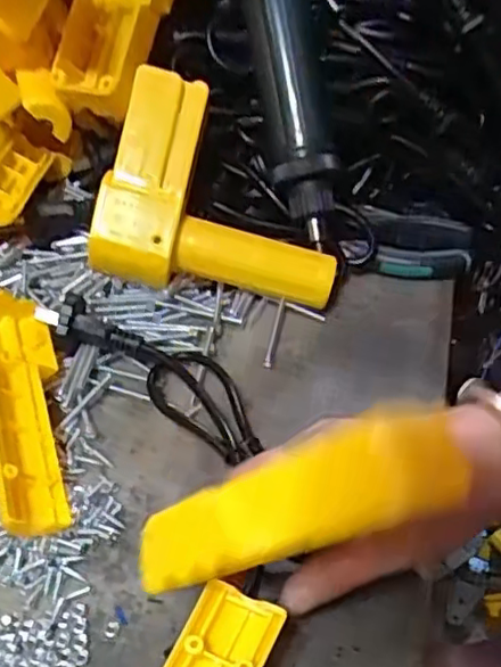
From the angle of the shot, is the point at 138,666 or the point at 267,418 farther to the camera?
the point at 267,418

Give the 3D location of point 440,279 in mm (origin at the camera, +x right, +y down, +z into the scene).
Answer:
(128, -34, 488)

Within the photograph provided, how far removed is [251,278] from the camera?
1.440 feet

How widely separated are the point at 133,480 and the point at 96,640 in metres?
0.088

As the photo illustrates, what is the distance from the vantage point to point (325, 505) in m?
0.204

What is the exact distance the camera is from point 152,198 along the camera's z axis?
43.7 centimetres

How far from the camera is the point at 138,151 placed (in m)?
0.442

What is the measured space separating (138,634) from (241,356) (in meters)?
0.184

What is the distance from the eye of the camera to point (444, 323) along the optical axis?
1.501ft

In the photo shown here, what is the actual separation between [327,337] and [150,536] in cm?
23.6

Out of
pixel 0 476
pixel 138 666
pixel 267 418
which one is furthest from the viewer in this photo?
pixel 267 418

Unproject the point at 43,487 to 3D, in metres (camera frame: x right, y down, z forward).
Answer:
(-0.099, 0.074, 0.334)

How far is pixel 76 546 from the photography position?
32.6cm

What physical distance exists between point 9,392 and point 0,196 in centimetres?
14.4

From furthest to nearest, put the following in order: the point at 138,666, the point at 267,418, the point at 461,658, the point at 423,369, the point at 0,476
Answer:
the point at 461,658 → the point at 423,369 → the point at 267,418 → the point at 0,476 → the point at 138,666

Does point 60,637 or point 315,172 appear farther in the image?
point 315,172

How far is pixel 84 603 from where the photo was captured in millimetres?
306

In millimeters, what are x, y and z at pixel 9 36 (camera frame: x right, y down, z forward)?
(-135, -161, 444)

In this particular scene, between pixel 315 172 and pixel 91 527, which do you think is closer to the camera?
pixel 91 527

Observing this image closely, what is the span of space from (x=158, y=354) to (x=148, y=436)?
0.052 meters

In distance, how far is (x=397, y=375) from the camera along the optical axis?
43.1cm

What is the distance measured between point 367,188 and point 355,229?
6.4 centimetres

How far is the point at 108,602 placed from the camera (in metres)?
0.308
